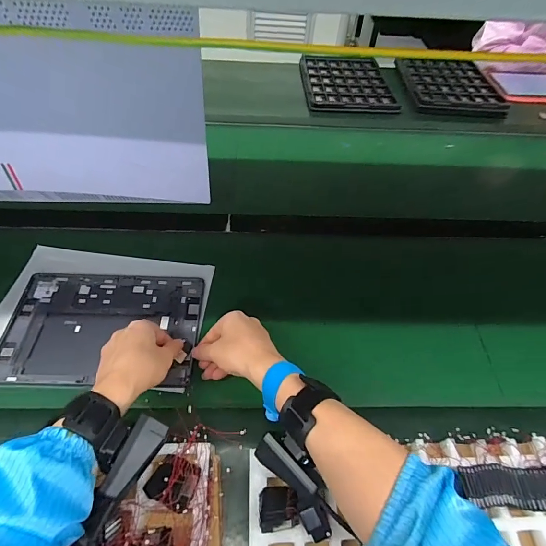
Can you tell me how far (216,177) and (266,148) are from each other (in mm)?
129

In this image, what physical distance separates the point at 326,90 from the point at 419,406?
76.8cm

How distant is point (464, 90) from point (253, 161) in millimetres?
617

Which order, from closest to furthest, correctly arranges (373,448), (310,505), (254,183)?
(373,448) → (310,505) → (254,183)

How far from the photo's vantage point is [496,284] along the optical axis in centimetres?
70.0

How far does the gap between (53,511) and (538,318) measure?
0.745m

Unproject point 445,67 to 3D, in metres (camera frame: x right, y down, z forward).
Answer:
(0.492, -0.588, 1.024)

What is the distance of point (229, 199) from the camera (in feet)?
2.548

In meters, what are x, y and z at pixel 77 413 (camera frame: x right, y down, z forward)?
(-0.163, 0.118, 0.299)

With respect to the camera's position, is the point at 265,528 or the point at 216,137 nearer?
the point at 265,528

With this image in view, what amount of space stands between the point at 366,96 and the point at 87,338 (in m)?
0.837

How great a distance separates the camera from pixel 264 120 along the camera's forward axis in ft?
2.706

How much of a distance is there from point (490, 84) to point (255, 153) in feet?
2.294

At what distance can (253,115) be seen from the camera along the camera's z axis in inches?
32.32

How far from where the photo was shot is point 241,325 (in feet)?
1.395

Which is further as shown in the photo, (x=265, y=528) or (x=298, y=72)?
(x=298, y=72)

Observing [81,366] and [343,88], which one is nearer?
[81,366]

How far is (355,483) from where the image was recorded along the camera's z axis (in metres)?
0.272

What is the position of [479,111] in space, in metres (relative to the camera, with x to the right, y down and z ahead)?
(0.490, -0.385, 0.851)

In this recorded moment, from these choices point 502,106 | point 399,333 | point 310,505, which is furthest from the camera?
point 502,106

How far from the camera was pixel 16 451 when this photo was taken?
0.259 m

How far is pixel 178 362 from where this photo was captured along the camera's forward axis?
46.3 cm

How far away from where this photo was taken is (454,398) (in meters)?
0.528
